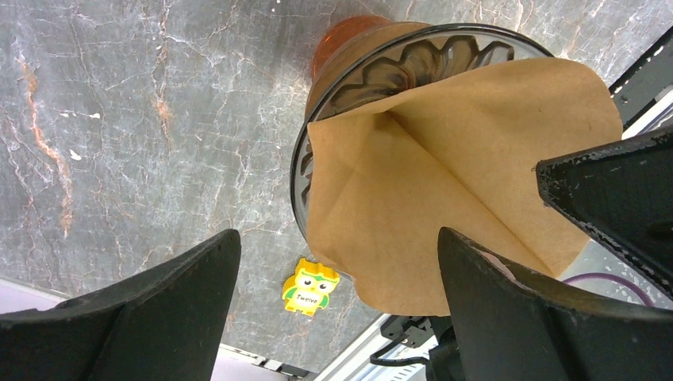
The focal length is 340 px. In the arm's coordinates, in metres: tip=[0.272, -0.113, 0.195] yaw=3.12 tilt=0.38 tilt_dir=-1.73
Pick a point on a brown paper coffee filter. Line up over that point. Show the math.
Brown paper coffee filter: pixel (426, 158)
Where the gripper would land: (327, 113)
Error right in the image ≈ 0.042 m
Error up in the image ≈ 0.026 m (as if seen from straight overhead; perspective puts the point's pixel below the landing spot)
Image right, in the arm's axes = (cos(yaw), sin(yaw)) = (cos(3.12), sin(3.12)) = (-1.000, 0.022)
Image up, in the arm's axes = (-sin(yaw), cos(yaw)) = (-0.022, -1.000)
Move = error right × image right + error up × image up = 0.042 × (-1.000, 0.022) + 0.026 × (-0.022, -1.000) = (-0.043, -0.025) m
Goal = tip + move = (0.272, -0.113) + (-0.043, -0.025) = (0.229, -0.138) m
Distance to move = √((-0.043)² + (-0.025)²) = 0.050 m
Already lined up (within 0.02 m)? 0.050 ≥ 0.02, so no
